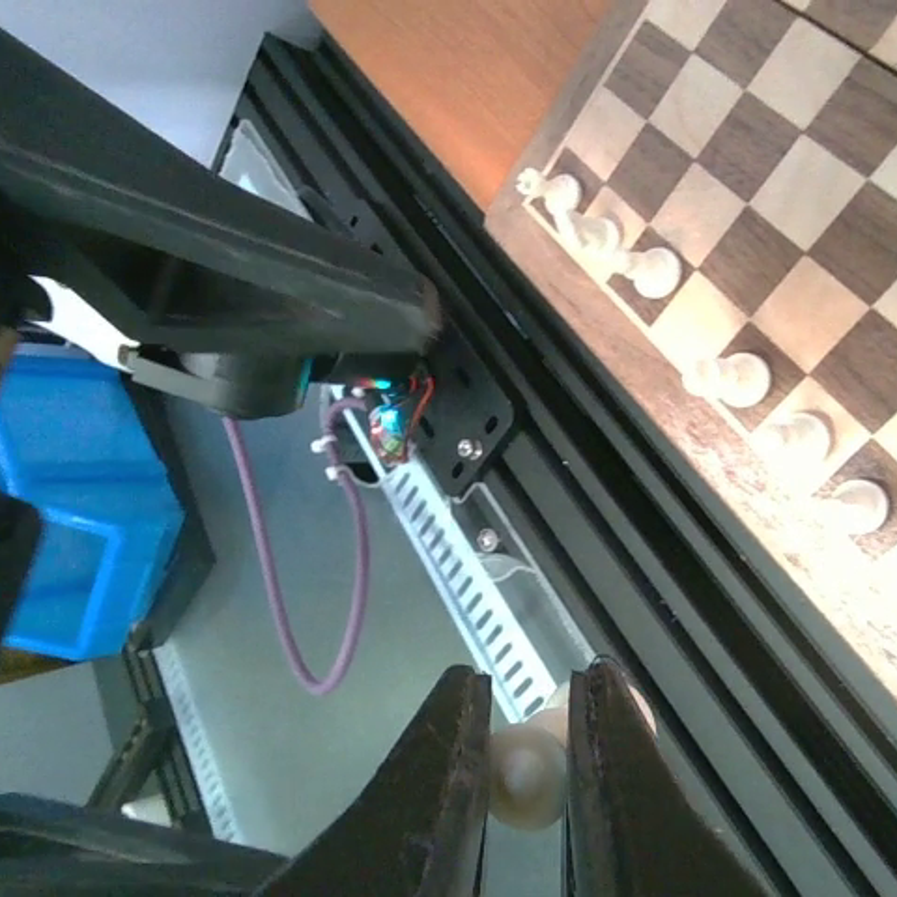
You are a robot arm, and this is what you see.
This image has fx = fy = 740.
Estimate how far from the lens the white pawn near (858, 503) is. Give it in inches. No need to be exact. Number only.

9

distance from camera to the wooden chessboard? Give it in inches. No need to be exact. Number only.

9

